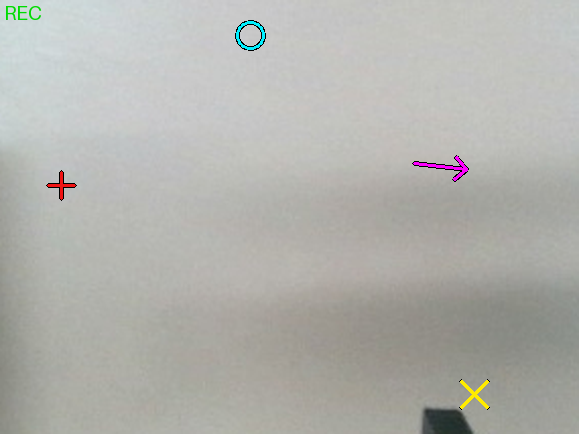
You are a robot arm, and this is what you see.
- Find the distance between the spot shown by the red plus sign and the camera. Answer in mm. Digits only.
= 419
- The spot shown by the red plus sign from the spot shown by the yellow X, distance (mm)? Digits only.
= 251
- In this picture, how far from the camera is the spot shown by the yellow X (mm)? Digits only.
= 443
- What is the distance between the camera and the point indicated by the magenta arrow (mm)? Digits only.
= 421
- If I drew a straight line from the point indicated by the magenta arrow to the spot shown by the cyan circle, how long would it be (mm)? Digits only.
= 134
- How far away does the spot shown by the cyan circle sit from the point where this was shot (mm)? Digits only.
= 407
